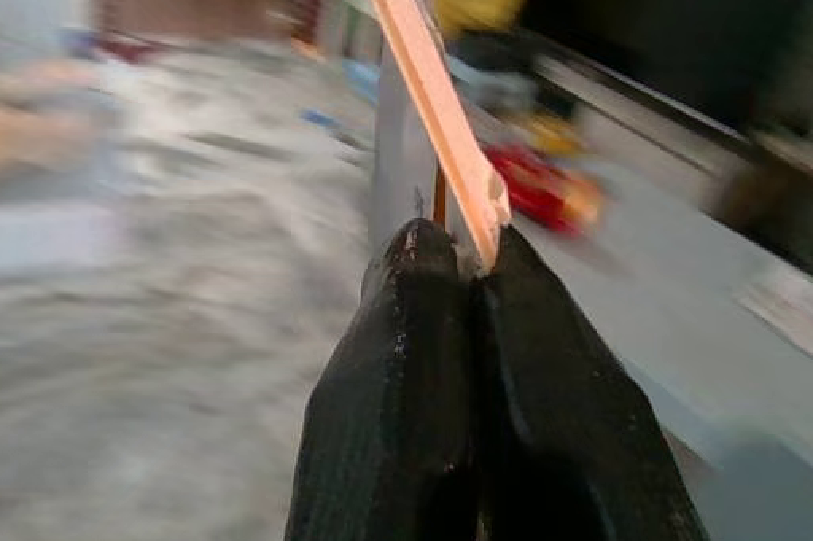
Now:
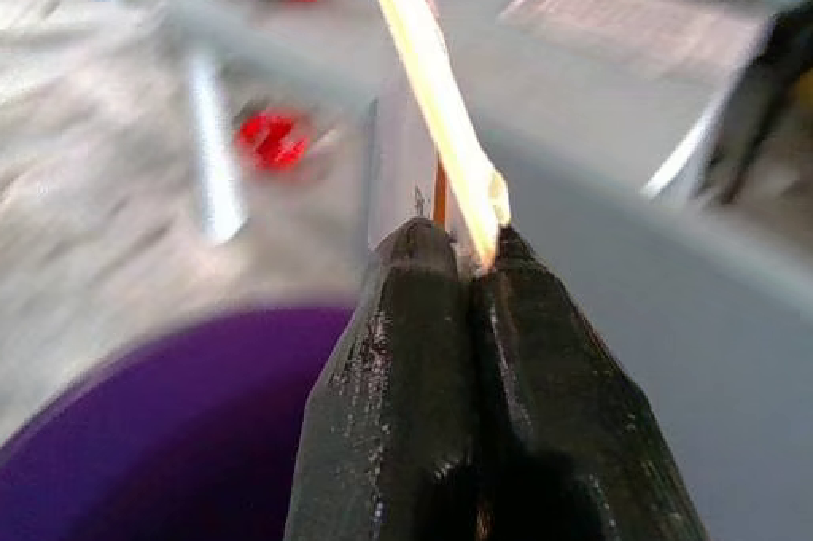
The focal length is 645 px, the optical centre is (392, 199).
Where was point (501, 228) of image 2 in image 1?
on the gripper
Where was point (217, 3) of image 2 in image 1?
hidden
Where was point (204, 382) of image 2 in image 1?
out of view
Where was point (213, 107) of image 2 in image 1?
hidden
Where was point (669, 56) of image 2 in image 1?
out of view
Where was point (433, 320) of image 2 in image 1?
on the gripper
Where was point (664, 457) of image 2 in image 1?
on the gripper
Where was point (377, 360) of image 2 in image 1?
on the gripper
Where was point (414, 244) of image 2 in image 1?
on the gripper
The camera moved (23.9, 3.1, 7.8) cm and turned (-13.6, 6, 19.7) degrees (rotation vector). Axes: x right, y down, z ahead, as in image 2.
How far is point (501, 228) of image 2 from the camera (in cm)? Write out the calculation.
Same point in image 1: it moves with the camera, so can't triangulate
Depth by eye ≈ 8.1 cm
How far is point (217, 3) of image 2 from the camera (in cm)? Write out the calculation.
Same point in image 1: hidden, so can't triangulate
Depth by eye ≈ 92.1 cm
